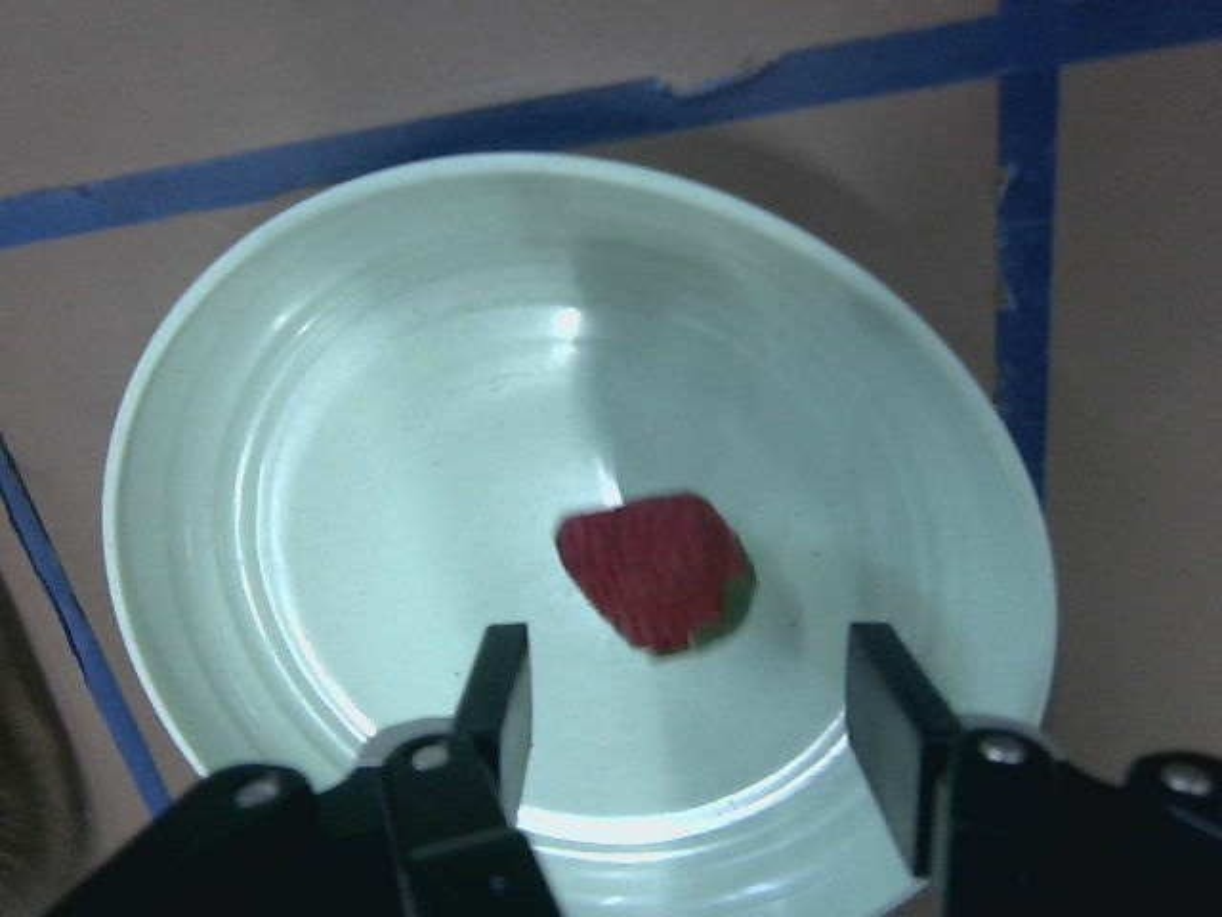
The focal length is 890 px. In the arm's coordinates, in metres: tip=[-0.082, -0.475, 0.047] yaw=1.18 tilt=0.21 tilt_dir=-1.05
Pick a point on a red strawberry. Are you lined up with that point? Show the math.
Red strawberry: pixel (659, 564)
Going straight down, the gripper lands at: (701, 596)
Gap right in the picture ≈ -0.009 m
Gap up in the picture ≈ 0.006 m
Picture right, in the arm's axes = (cos(yaw), sin(yaw)) = (cos(1.18), sin(1.18)) = (0.381, 0.925)
Picture up, in the arm's axes = (-sin(yaw), cos(yaw)) = (-0.925, 0.381)
Move = gap right × picture right + gap up × picture up = -0.009 × (0.381, 0.925) + 0.006 × (-0.925, 0.381) = (-0.009, -0.006) m
New position = tip + move = (-0.082, -0.475) + (-0.009, -0.006) = (-0.091, -0.481) m
Distance to move = √((-0.009)² + (-0.006)²) = 0.011 m
Lined up (within 0.02 m)? 0.011 < 0.02, so yes
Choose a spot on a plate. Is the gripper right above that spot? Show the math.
Plate: pixel (464, 352)
Going straight down, the gripper lands at: (701, 596)
Gap right in the picture ≈ -0.050 m
Gap up in the picture ≈ 0.048 m
Picture right, in the arm's axes = (cos(yaw), sin(yaw)) = (cos(1.18), sin(1.18)) = (0.381, 0.925)
Picture up, in the arm's axes = (-sin(yaw), cos(yaw)) = (-0.925, 0.381)
Move = gap right × picture right + gap up × picture up = -0.050 × (0.381, 0.925) + 0.048 × (-0.925, 0.381) = (-0.063, -0.028) m
New position = tip + move = (-0.082, -0.475) + (-0.063, -0.028) = (-0.145, -0.503) m
Distance to move = √((-0.063)² + (-0.028)²) = 0.069 m
Lined up (within 0.02 m)? 0.069 ≥ 0.02, so no
